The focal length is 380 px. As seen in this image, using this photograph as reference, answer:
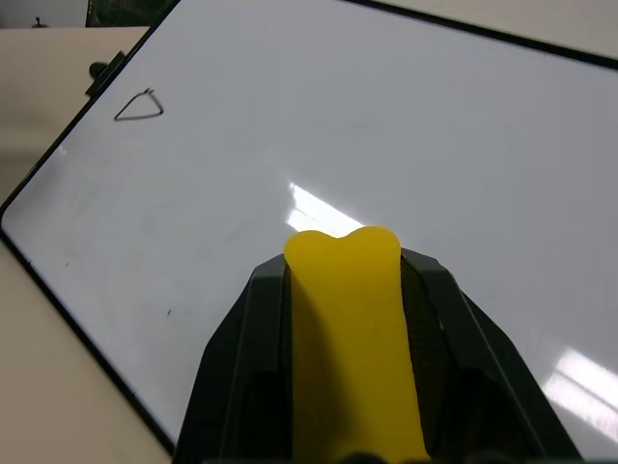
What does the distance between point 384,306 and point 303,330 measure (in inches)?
0.76

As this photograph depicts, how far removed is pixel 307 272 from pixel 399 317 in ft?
0.077

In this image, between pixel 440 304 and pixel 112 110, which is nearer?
pixel 440 304

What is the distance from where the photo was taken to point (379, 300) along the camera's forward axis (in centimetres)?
8.8

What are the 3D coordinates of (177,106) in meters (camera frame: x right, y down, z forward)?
(-0.071, -0.070, 0.212)

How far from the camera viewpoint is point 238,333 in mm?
69

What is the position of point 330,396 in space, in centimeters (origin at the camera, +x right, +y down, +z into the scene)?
(0.6, 3.5, 8.0)

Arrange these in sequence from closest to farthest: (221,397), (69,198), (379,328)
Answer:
1. (221,397)
2. (379,328)
3. (69,198)

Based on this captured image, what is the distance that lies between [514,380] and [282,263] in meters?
0.052

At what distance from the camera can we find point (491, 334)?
0.216 feet

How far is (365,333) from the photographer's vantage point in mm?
84

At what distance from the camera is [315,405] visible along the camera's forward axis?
3.13 inches

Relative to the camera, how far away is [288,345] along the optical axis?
0.232ft

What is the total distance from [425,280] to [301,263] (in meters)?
0.029

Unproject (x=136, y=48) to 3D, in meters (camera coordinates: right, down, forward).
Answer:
(-0.103, -0.113, 0.232)

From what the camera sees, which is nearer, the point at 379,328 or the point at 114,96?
the point at 379,328

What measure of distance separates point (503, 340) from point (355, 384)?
0.101ft

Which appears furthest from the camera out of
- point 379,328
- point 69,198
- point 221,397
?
point 69,198

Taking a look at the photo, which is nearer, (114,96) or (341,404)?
(341,404)

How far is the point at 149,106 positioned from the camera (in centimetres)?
21.7

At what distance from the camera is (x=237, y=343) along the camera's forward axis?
0.067 m

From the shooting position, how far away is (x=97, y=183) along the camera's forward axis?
210 millimetres
